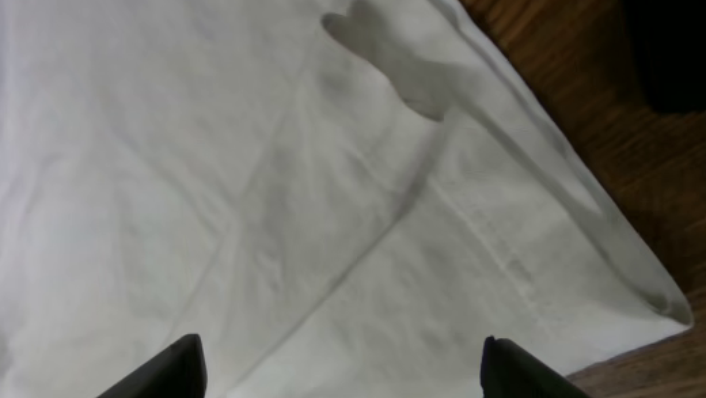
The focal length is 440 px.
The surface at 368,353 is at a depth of 17.7 centimeters.
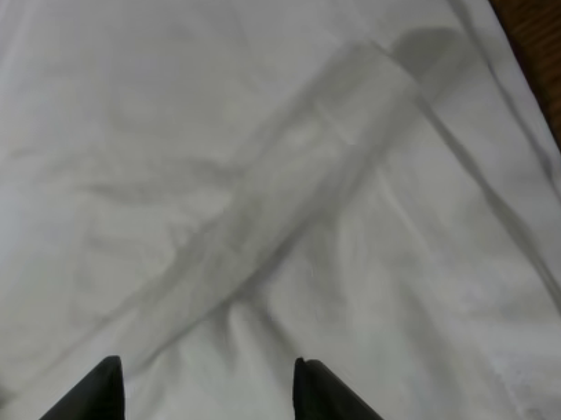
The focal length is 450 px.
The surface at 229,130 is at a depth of 18.5 centimeters.
